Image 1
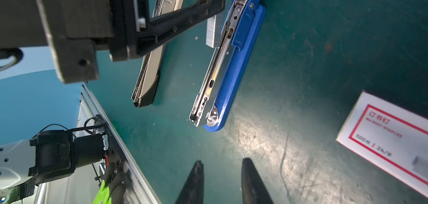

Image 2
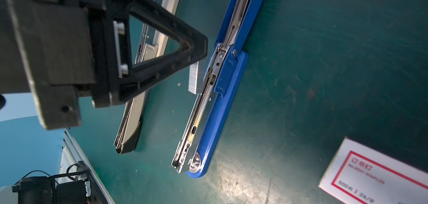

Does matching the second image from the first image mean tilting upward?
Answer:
Yes.
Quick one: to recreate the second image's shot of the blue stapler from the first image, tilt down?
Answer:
No.
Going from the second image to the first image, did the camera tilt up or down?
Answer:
Down.
